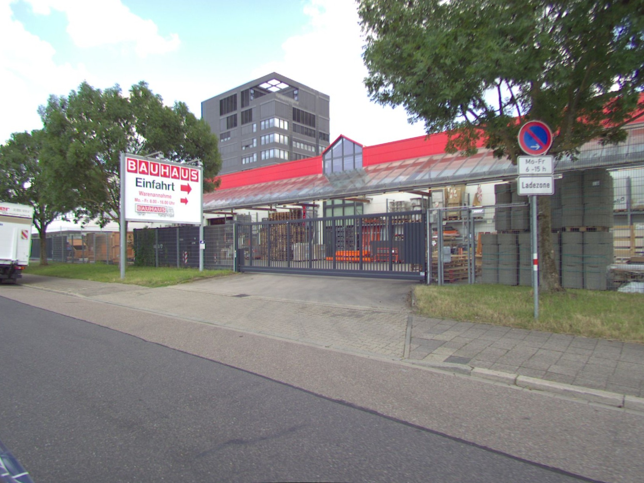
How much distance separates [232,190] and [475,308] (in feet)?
124

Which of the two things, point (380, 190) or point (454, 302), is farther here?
point (380, 190)

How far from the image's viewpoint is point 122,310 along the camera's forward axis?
10700 mm

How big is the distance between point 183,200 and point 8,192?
16.8m

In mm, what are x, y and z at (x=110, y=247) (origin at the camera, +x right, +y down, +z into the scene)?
(-16430, 474, 30492)

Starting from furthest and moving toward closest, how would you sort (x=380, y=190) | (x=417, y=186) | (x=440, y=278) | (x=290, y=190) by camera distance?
1. (x=290, y=190)
2. (x=380, y=190)
3. (x=417, y=186)
4. (x=440, y=278)

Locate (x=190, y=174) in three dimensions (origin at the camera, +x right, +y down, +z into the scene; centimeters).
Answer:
(-672, -334, 2033)

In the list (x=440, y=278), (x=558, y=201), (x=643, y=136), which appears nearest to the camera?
(x=643, y=136)

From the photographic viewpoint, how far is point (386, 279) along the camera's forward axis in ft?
48.4

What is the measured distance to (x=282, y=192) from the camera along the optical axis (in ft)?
125

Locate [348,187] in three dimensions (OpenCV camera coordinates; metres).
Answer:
(1.86, -3.72, 28.73)

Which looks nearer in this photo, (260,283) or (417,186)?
(260,283)

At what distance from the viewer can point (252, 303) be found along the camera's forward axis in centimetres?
1055

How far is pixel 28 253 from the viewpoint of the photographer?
59.6 ft

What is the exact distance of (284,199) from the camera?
31.6 m

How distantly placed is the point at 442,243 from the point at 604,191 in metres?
4.42

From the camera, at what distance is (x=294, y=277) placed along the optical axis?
718 inches

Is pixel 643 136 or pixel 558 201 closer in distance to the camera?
pixel 643 136

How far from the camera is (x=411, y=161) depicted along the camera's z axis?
29.8m

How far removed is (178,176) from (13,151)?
1826 centimetres

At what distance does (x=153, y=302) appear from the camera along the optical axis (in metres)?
11.8

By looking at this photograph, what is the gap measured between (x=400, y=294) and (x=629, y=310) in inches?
205

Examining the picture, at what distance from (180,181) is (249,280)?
6.69 meters
